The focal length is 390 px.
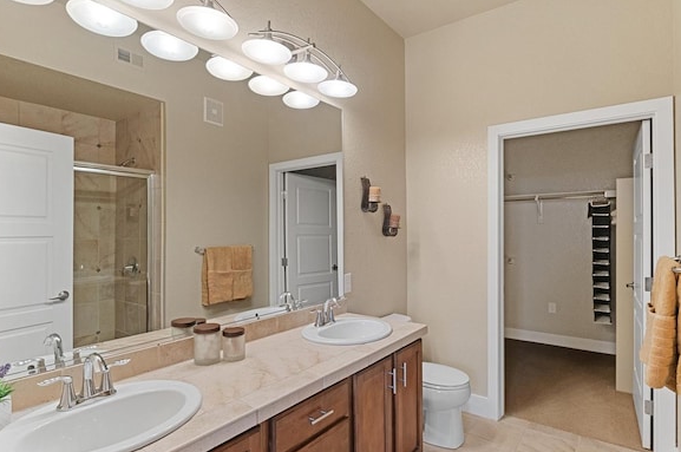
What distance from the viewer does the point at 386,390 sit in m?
1.77

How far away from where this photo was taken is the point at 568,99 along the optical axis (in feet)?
8.18

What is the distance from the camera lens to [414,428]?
2.03m

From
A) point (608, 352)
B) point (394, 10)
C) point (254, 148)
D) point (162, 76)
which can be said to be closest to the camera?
point (162, 76)

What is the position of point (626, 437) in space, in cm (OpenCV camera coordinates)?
(184, 136, 243)

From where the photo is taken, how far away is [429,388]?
2382 mm

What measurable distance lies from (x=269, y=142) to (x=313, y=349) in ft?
3.53

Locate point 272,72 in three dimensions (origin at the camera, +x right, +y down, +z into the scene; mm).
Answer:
(-362, -813, 2057)

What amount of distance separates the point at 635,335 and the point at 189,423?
117 inches

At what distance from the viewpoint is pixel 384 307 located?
113 inches

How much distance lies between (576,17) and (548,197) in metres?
2.40

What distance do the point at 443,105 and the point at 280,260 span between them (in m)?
1.82

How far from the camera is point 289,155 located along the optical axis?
2.14 metres

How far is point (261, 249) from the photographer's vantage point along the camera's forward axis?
1997mm

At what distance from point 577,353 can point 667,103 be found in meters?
3.04

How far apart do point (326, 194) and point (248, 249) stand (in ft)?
2.19

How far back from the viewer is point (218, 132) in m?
1.80

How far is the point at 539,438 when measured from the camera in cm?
245

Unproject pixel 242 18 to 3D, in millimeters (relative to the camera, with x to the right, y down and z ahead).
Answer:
(-473, -1004, 1882)

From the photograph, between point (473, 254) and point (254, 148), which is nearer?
point (254, 148)

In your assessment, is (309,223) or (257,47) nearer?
(257,47)

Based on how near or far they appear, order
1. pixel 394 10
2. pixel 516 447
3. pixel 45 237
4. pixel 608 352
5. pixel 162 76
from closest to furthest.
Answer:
1. pixel 45 237
2. pixel 162 76
3. pixel 516 447
4. pixel 394 10
5. pixel 608 352
